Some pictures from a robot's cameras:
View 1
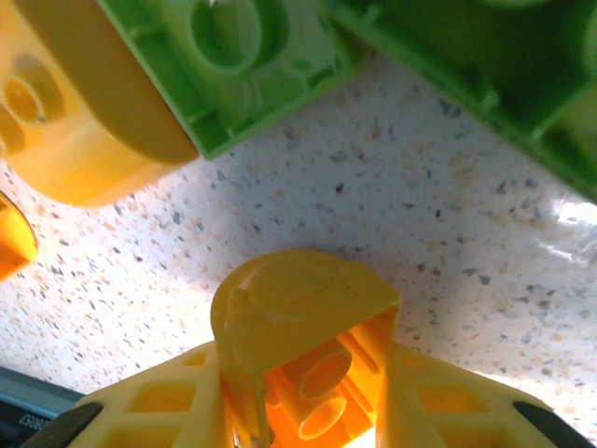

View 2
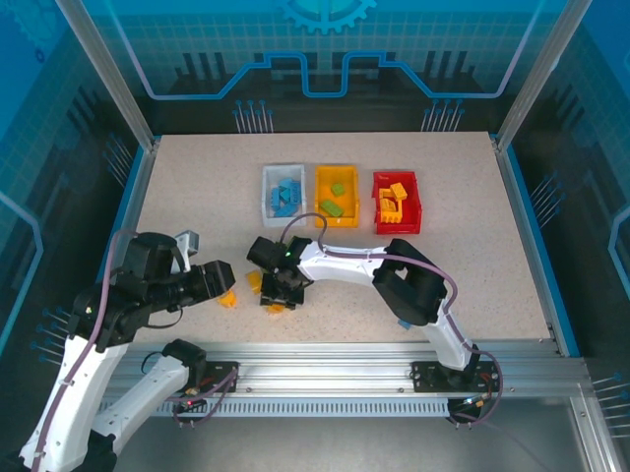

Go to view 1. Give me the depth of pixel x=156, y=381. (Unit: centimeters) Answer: 7.1 cm
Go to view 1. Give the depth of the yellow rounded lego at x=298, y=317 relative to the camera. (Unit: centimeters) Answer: 7.1 cm
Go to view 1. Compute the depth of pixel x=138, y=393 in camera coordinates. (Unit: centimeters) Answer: 6.8 cm
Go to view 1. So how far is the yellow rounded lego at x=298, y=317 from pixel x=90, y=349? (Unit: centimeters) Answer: 12.9 cm
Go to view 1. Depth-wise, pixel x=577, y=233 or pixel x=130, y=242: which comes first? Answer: pixel x=577, y=233
